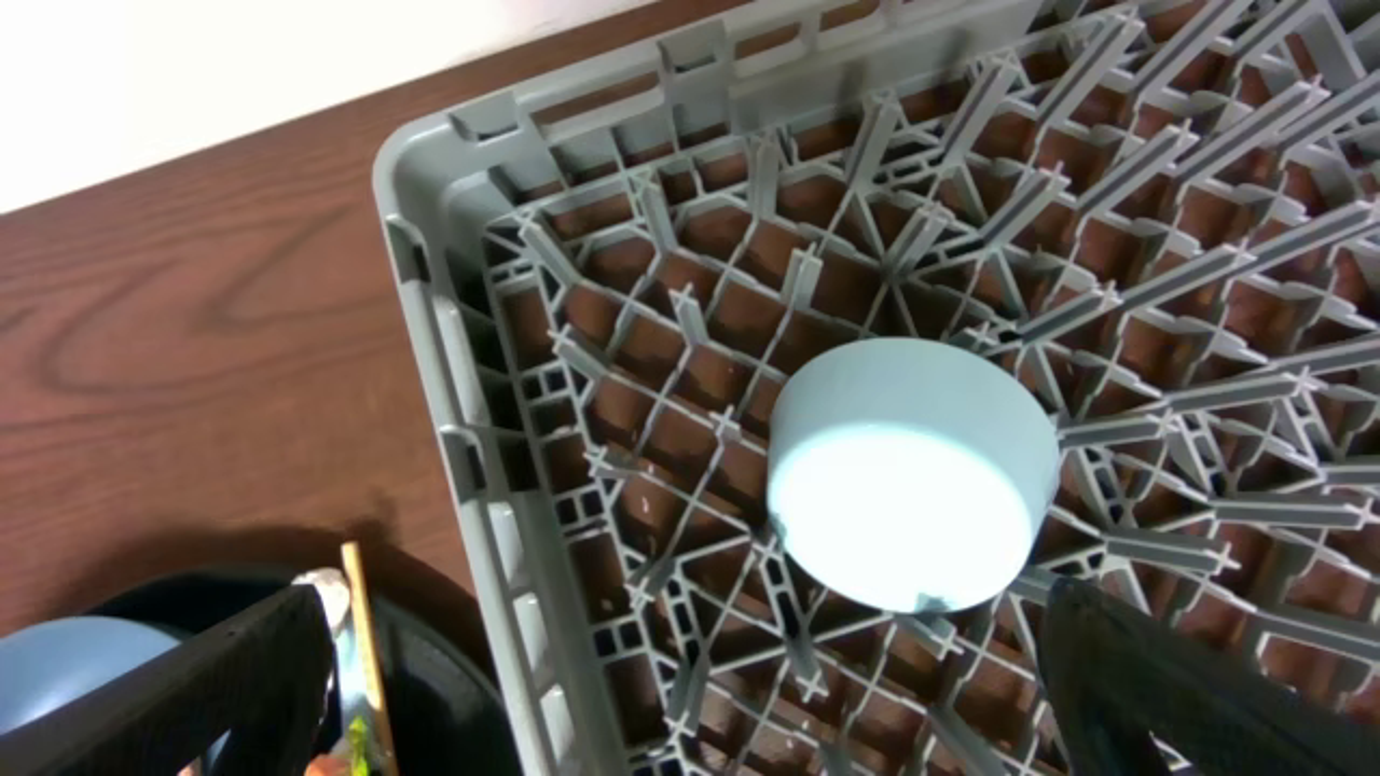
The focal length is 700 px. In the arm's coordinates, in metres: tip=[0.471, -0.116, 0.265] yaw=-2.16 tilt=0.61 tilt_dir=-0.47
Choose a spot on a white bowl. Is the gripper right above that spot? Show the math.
White bowl: pixel (913, 462)
Where the gripper would land: (729, 549)
Gap right in the image: about 0.068 m
Gap up in the image: about 0.036 m
Image right, in the arm's axes = (cos(yaw), sin(yaw)) = (cos(-2.16), sin(-2.16)) = (-0.556, -0.831)
Image up, in the arm's axes = (-sin(yaw), cos(yaw)) = (0.831, -0.556)
Move = gap right * image right + gap up * image up = 0.068 * (-0.556, -0.831) + 0.036 * (0.831, -0.556) = (-0.008, -0.077) m
Goal = tip + move = (0.471, -0.116) + (-0.008, -0.077) = (0.463, -0.193) m
Length of the move = sqrt((-0.008)^2 + (-0.077)^2) = 0.077 m
Lined up (within 0.02 m)? 0.077 >= 0.02, so no
